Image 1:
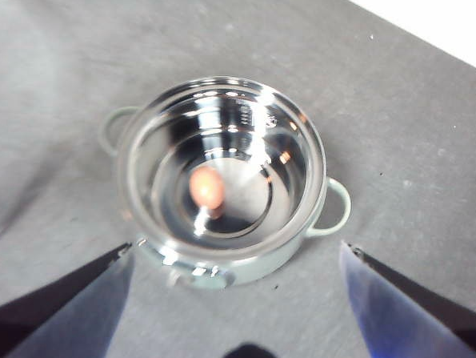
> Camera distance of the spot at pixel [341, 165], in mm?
Approximately 546 mm.
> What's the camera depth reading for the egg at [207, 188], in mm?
It's 442 mm away.
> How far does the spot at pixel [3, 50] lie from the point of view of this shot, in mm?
That's 628 mm.
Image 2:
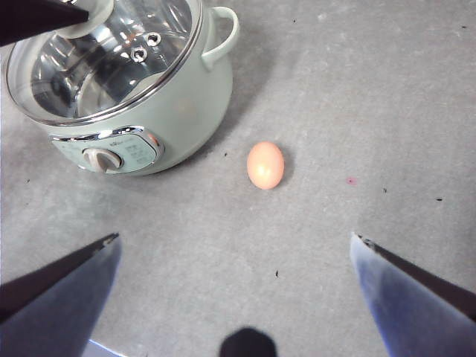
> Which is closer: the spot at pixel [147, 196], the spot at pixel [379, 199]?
Looks like the spot at pixel [379, 199].
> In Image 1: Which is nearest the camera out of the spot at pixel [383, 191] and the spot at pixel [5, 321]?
I'd say the spot at pixel [5, 321].
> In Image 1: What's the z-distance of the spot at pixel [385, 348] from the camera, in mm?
Approximately 102 mm.
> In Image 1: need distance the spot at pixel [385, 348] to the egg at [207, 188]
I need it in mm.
351 mm
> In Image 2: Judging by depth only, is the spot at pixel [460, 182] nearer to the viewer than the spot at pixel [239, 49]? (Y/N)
Y.
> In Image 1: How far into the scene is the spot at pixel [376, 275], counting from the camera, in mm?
Looks like 106 mm.
